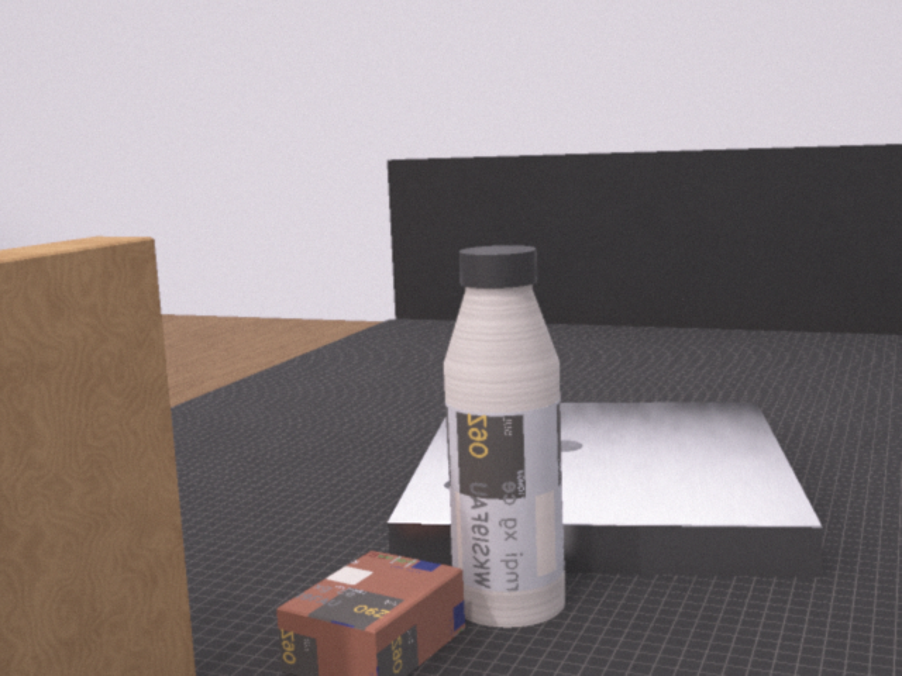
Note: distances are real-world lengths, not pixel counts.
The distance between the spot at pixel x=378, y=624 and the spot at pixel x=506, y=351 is 111 mm.
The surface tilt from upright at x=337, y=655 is 0°.
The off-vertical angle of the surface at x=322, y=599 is 90°.
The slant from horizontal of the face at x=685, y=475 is 0°.
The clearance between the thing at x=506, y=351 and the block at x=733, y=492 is 8 mm.
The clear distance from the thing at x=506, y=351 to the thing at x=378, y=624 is 7 mm.
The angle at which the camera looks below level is 11°.
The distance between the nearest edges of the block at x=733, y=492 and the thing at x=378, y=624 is 40 mm.
